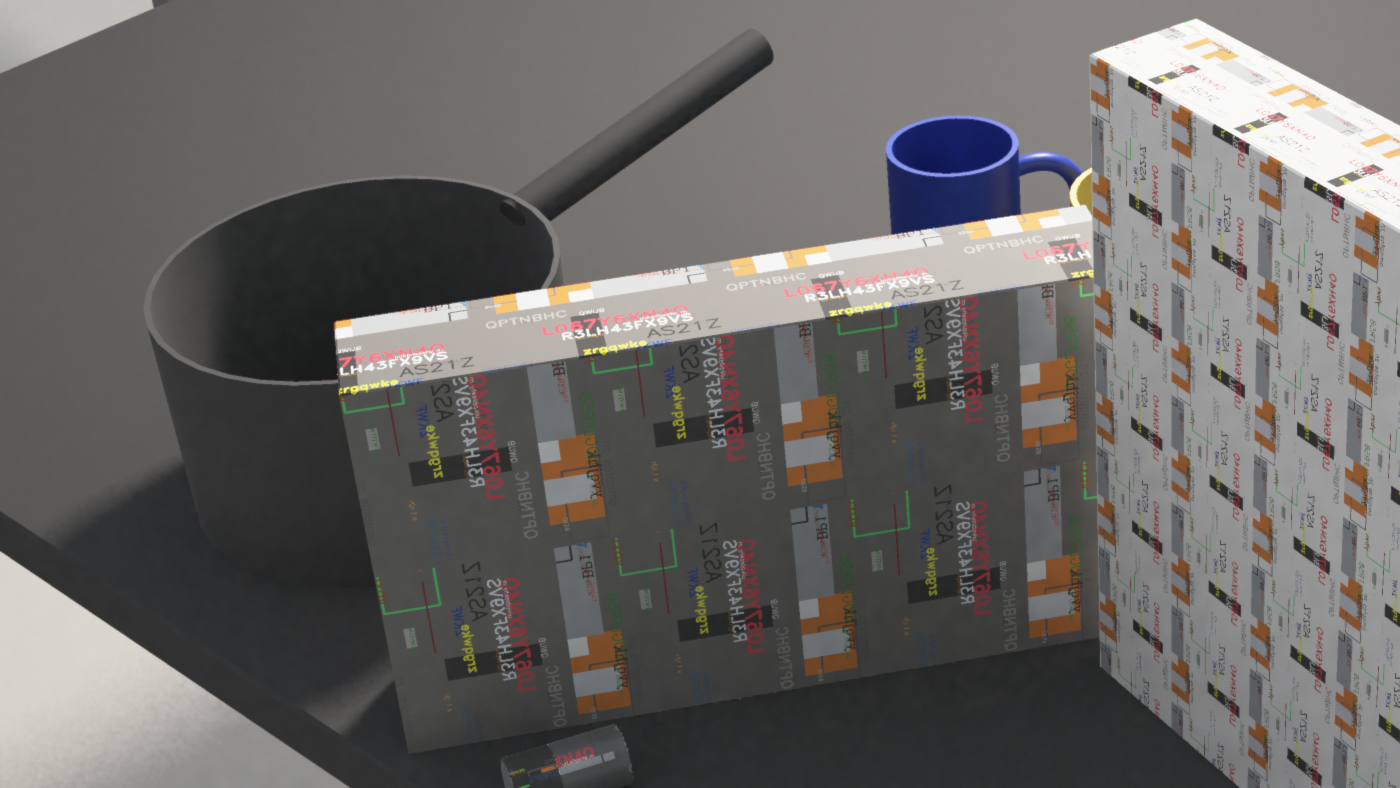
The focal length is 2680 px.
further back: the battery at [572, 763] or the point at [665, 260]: the point at [665, 260]
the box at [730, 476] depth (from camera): 1103 mm
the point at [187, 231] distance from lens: 1585 mm
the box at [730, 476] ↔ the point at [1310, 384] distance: 259 mm
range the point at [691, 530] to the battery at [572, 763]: 108 mm
